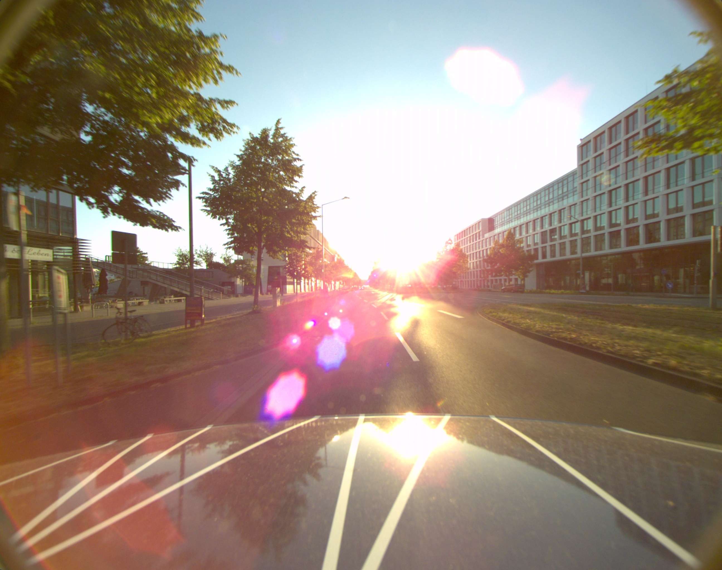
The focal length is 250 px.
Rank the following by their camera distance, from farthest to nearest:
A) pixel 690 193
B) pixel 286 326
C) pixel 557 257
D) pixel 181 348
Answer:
pixel 557 257
pixel 690 193
pixel 286 326
pixel 181 348

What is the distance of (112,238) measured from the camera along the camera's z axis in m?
7.15

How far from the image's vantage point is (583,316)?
34.8 ft

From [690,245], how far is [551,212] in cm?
2417

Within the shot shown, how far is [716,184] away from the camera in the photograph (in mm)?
28864

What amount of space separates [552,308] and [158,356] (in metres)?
16.5

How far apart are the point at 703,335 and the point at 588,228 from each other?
172 ft

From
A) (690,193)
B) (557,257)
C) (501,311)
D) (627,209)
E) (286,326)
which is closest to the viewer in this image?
(286,326)

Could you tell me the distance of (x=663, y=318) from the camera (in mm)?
9395

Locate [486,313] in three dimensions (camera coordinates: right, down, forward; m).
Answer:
(5.42, 1.13, 11.06)

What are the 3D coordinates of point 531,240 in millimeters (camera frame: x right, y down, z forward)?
(41700, -11792, 62607)

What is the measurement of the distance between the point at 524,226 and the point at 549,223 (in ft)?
32.2

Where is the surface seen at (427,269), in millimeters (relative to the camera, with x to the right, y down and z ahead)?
(17838, -5000, 68988)

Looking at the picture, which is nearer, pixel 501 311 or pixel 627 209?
pixel 501 311

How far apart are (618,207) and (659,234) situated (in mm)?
7697

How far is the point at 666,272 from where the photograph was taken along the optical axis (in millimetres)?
31772

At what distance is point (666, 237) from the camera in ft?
112

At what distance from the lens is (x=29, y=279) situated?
1656 centimetres

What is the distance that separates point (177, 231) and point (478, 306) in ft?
52.9

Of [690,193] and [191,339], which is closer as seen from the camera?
[191,339]

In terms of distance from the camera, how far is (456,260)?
5019 centimetres

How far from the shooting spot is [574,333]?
647 cm
